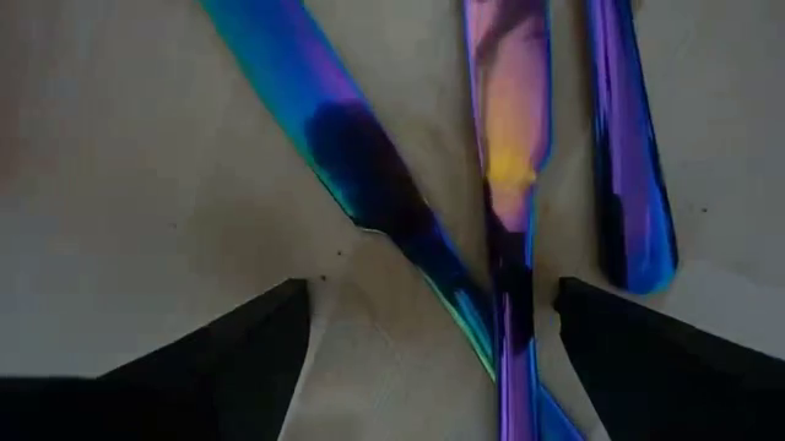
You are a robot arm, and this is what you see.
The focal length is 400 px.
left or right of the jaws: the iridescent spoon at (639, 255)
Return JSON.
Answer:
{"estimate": "right"}
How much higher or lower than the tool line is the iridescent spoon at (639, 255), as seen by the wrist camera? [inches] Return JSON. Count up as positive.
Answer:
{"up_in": 0.7}
